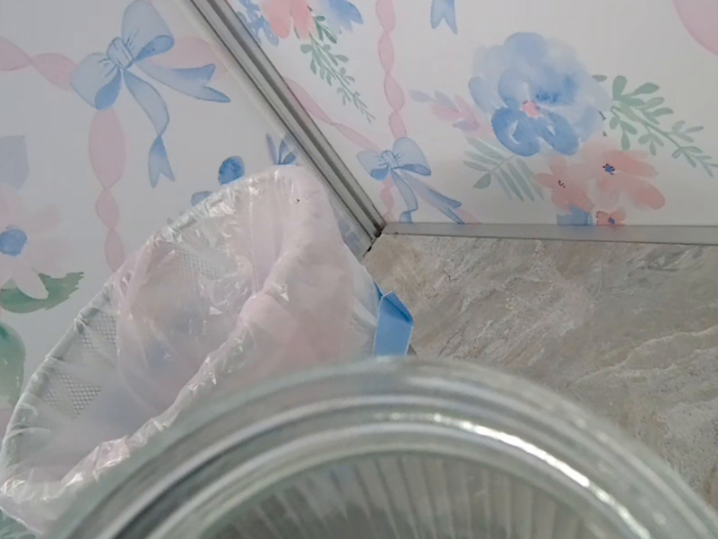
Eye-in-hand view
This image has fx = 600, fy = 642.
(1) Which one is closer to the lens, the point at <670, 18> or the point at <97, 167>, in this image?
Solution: the point at <670, 18>
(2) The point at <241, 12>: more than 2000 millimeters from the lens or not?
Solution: no
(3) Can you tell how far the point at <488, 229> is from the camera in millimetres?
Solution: approximately 757 millimeters
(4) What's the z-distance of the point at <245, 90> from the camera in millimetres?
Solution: approximately 897 millimeters
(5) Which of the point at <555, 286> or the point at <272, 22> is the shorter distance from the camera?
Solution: the point at <555, 286>
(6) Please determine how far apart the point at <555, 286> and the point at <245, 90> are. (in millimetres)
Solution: approximately 525 millimeters
